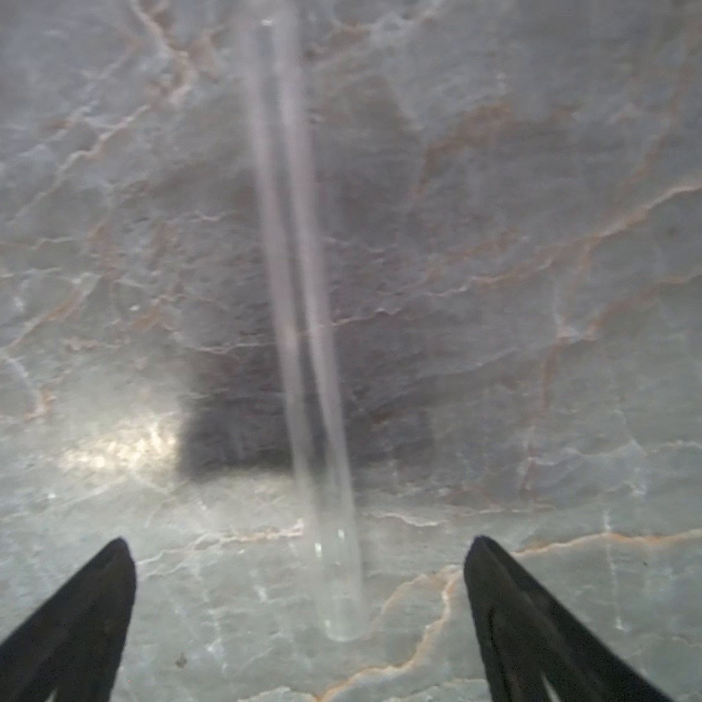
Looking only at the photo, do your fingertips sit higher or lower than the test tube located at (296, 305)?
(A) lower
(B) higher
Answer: (A)
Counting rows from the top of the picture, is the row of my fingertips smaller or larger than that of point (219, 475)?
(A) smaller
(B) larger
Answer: (B)
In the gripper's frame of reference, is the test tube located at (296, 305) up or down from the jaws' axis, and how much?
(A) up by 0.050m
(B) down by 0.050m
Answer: (A)
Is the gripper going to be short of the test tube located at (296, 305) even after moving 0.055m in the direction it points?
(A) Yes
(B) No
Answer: (B)
